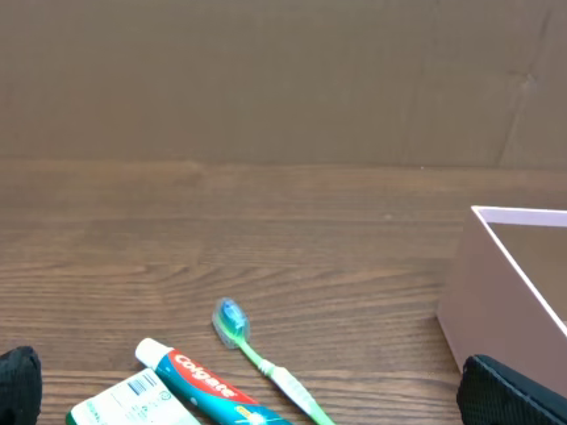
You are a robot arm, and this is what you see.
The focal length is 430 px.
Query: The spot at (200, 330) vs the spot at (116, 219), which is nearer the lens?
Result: The spot at (200, 330), I think.
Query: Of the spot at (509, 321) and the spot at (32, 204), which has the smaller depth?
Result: The spot at (509, 321) is closer to the camera.
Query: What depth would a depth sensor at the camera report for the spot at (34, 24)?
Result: Its depth is about 50 cm.
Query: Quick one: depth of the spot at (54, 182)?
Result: About 53 cm from the camera.
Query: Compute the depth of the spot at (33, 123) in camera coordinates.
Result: Looks like 57 cm.
